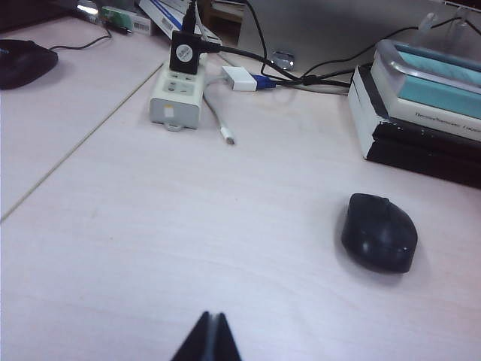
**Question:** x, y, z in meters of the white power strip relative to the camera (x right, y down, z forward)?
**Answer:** -0.079, -0.090, 0.383

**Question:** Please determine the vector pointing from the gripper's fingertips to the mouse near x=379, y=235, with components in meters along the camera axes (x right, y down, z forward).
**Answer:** 0.117, 0.006, 0.183

